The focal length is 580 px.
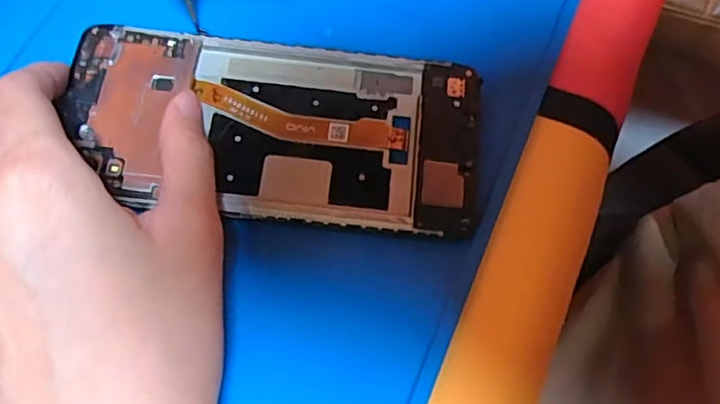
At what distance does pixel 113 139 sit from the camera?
0.20 metres

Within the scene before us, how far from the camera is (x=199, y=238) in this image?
169mm

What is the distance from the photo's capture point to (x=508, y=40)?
0.23 m

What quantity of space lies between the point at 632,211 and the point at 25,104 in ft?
1.54

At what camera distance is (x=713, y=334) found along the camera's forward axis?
32.0 cm

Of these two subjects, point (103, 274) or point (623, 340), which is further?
point (623, 340)

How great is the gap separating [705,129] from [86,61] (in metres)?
0.58

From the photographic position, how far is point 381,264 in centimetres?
19.9

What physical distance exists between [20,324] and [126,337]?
0.03 metres

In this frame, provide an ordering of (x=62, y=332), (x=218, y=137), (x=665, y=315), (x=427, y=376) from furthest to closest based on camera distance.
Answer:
(x=665, y=315) → (x=218, y=137) → (x=427, y=376) → (x=62, y=332)

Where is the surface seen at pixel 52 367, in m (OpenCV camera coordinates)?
(-0.075, 0.040, 0.141)

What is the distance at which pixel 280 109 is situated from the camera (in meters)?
0.22

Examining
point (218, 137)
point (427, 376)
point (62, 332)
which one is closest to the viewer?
point (62, 332)

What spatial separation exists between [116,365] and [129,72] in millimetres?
115

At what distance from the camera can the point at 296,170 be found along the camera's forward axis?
0.21m

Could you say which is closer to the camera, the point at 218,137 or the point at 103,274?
the point at 103,274

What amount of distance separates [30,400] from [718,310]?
1.097ft

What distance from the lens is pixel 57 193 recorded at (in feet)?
0.49

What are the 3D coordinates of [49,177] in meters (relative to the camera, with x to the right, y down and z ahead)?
(-0.079, -0.006, 0.149)

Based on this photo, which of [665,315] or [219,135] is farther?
[665,315]

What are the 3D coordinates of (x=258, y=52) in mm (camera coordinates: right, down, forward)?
(-39, -57, 223)

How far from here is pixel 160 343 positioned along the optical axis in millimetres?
150

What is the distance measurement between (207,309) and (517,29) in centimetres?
16.4
